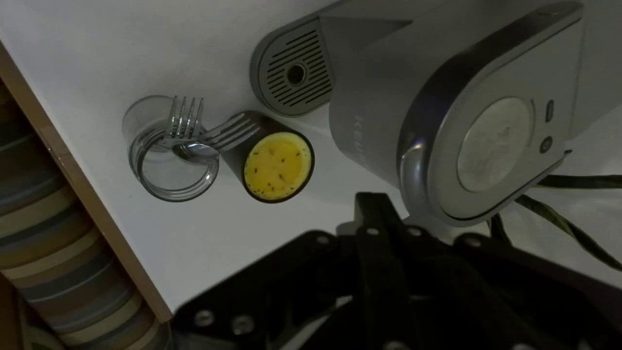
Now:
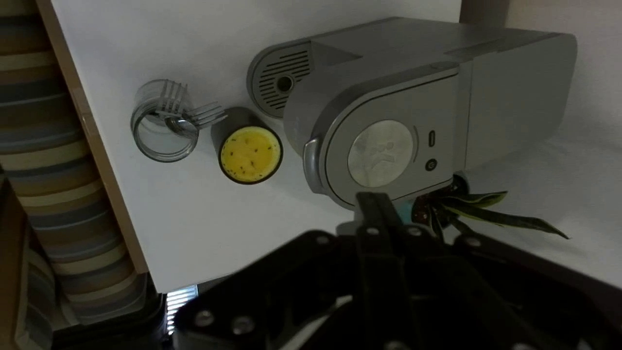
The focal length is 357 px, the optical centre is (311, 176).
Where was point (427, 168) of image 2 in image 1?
[542, 150]
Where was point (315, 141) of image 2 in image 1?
[419, 146]
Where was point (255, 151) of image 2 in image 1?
[282, 162]
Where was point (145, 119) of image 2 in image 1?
[148, 152]
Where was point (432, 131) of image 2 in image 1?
[551, 101]
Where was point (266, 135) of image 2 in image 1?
[292, 140]
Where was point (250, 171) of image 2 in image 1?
[280, 186]
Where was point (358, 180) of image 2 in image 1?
[468, 185]
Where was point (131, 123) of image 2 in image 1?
[130, 159]
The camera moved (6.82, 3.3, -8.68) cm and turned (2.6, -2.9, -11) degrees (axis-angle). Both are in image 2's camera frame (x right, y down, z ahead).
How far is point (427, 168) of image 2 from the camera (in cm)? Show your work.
Same point in image 1: (542, 150)
Lens distortion: small
Corrected for the turn = (542, 150) rotated by (-2.6, 2.9, 11) degrees = (568, 213)
Disparity in x = 568 - 427 = 141 px
Pixels from centre = 568 - 311 = 257 px
Depth = (focal length * move right - pixels from centre * move ahead) / disparity = (357 * 6.82 - 257 * (-8.68)) / 141 = (2434.74 - (-2230.76)) / 141 = 4665.5 / 141 = 33.1 cm
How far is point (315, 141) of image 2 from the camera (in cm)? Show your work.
Same point in image 1: (419, 146)
Lens distortion: small
Corrected for the turn = (419, 146) rotated by (-2.6, 2.9, 11) degrees = (441, 185)
Disparity in x = 441 - 315 = 126 px
Pixels from centre = 441 - 311 = 130 px
Depth = (focal length * move right - pixels from centre * move ahead) / disparity = (357 * 6.82 - 130 * (-8.68)) / 126 = (2434.74 - (-1128.4)) / 126 = 3563.14 / 126 = 28.3 cm
